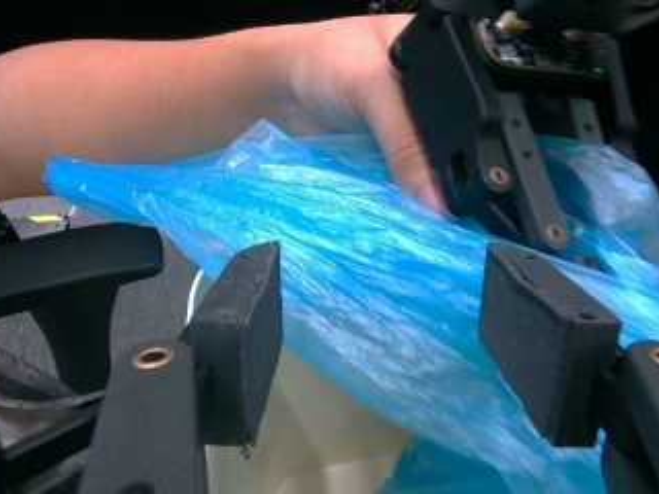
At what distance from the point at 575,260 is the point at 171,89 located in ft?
0.781

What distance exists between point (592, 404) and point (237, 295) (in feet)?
0.198

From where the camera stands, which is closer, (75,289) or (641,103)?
(75,289)

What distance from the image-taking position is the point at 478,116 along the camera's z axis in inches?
5.34

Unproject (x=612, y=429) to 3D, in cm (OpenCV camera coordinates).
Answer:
(4.1, 2.6, 6.2)

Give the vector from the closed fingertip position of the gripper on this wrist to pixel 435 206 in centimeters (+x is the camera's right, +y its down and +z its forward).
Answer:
(2.6, -2.1, 4.9)

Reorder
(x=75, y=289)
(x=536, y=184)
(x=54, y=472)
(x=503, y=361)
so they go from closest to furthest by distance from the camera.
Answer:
(x=54, y=472)
(x=503, y=361)
(x=536, y=184)
(x=75, y=289)

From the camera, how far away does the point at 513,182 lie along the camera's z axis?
141mm

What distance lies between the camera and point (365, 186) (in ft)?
0.571

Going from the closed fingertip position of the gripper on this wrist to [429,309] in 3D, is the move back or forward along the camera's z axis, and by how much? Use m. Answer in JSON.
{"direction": "forward", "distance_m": 0.032}

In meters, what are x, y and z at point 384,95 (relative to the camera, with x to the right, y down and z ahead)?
(0.022, -0.060, 0.176)

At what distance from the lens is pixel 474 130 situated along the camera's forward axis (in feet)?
0.453

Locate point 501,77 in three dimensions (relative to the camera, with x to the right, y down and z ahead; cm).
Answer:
(5.5, -5.4, 14.0)

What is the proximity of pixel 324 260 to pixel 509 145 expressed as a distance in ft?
0.235

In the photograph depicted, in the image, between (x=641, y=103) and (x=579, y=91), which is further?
(x=641, y=103)

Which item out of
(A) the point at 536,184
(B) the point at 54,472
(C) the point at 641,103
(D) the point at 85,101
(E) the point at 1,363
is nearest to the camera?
(B) the point at 54,472

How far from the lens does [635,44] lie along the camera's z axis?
1394 mm

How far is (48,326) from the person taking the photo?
50.7cm

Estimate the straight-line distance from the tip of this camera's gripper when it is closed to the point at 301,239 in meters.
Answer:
0.056

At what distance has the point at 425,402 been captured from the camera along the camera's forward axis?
0.139 metres

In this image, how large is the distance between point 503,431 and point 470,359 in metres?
0.023

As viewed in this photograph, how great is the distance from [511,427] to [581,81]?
115 millimetres

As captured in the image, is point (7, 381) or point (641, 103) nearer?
point (7, 381)

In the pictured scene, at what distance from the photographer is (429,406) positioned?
0.454ft

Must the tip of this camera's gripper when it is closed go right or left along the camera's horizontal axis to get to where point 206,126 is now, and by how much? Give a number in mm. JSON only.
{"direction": "left", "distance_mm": 87}

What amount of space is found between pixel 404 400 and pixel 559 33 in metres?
0.133

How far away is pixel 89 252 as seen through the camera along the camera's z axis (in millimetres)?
487
